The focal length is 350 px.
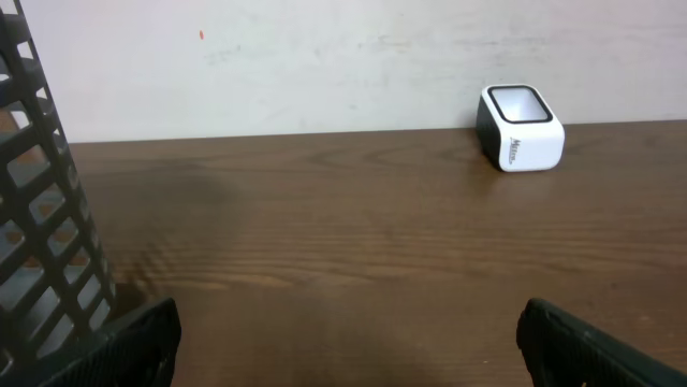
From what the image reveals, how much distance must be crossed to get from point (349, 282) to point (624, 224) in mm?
314

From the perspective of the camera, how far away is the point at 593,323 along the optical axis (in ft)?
0.910

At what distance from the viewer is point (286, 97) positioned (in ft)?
1.916

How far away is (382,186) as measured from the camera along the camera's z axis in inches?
18.22

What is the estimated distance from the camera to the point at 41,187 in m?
0.178

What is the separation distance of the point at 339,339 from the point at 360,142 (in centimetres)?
36.7

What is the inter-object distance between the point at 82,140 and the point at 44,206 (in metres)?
0.540

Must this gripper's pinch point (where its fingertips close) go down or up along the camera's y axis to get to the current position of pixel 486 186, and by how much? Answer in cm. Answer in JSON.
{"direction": "up", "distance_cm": 4.4}

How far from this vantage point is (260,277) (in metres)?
0.329

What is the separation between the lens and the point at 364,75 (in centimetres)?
56.8

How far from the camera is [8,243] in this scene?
16.3 centimetres

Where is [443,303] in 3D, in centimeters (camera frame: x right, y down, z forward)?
(8.4, 9.4, 29.9)

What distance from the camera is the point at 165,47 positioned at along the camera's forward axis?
1.765 feet

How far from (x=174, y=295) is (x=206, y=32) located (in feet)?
1.327

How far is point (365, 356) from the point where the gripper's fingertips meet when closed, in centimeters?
18.7

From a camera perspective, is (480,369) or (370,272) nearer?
(480,369)

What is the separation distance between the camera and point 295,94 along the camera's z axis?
22.88 inches

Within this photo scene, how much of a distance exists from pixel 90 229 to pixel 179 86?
41.5cm

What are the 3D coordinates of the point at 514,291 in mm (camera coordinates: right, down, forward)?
(149, 86, 307)

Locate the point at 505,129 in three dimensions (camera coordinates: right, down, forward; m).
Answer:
(0.209, -0.086, 0.459)

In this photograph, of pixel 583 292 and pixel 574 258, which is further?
pixel 574 258

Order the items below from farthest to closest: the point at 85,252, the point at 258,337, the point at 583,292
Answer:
the point at 583,292, the point at 258,337, the point at 85,252

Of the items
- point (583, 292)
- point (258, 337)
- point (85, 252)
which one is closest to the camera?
point (85, 252)

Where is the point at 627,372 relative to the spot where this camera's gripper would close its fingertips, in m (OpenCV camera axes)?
(0.048, -0.004, -0.038)

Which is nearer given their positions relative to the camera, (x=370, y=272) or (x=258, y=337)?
(x=258, y=337)

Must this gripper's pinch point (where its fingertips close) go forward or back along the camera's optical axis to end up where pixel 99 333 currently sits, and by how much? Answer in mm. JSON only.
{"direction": "back", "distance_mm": 24}

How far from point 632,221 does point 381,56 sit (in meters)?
0.400
